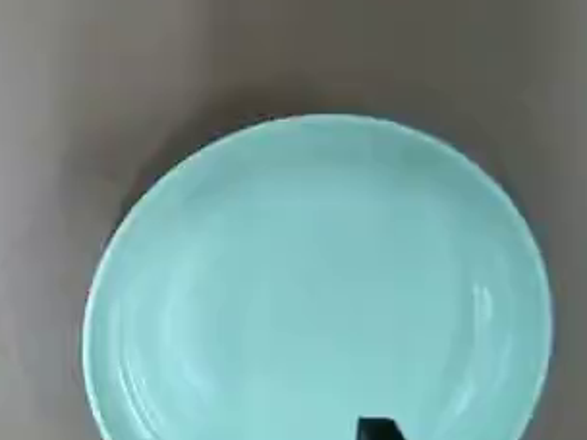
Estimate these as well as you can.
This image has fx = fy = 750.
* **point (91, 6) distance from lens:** 0.30 metres
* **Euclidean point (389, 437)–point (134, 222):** 0.19 metres
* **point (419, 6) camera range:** 0.32 metres
